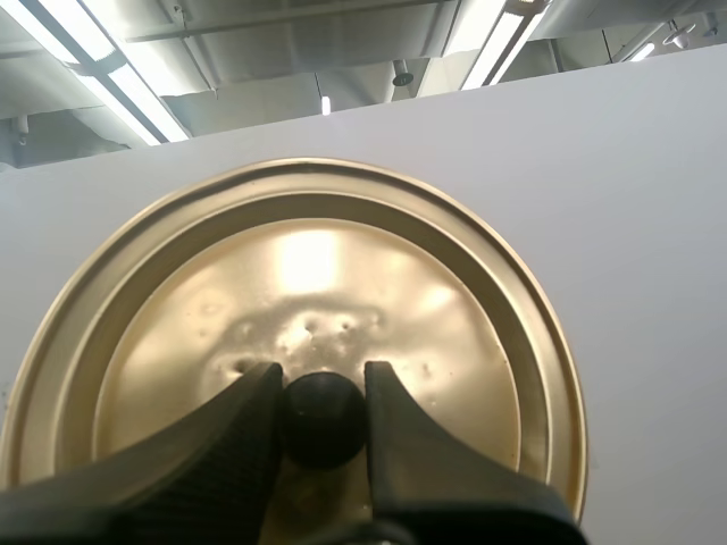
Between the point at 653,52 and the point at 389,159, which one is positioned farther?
the point at 653,52

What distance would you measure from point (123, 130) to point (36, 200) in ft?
9.682

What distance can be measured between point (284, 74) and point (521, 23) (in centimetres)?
124.1

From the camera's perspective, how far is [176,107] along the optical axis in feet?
9.216

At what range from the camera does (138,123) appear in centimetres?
244.6

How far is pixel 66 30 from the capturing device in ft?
5.623

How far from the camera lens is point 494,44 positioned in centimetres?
211.4

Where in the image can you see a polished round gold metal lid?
(342, 274)

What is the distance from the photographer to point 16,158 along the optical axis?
8.786 feet

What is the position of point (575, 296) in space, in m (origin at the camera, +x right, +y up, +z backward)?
(0.183, -0.023, -0.396)

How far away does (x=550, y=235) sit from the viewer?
1.344 ft

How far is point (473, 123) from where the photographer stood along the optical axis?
0.461 metres

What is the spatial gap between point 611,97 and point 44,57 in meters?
2.627

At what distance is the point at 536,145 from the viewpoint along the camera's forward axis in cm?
44.8

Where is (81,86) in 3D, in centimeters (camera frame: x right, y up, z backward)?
(-158.1, 100.7, -238.1)

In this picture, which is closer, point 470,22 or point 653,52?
point 470,22

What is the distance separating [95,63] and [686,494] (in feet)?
7.899

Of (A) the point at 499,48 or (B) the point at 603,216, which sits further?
(A) the point at 499,48
